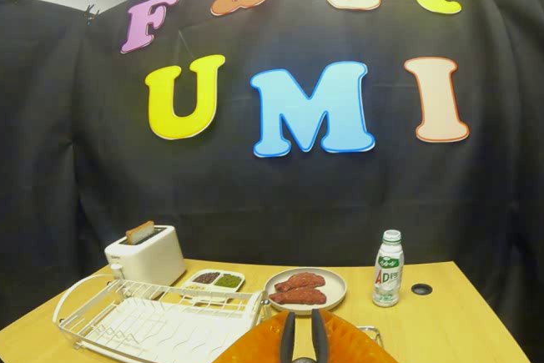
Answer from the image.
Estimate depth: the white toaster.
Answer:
25.3 inches
